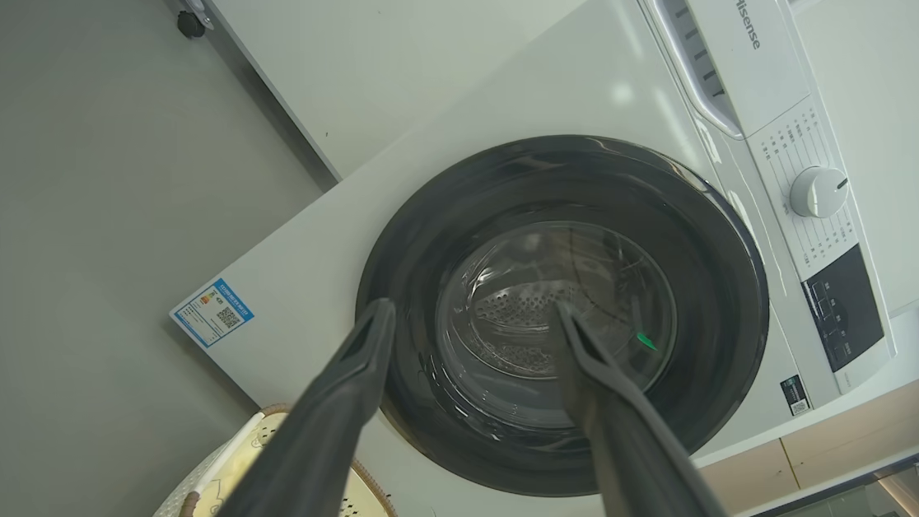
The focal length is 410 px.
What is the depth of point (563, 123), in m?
0.425
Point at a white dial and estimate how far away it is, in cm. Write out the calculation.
Position in the image: (815, 192)
Edges: (790, 192), (847, 192)
Size in the image = 847 - 790 = 57 px
Physical size ≈ 6.2 cm
Distance from the camera = focal length · physical size / size in the image = 410 · 6.2 / 57 = 44.6 cm
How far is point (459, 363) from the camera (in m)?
0.582
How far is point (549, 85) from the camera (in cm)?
41.2
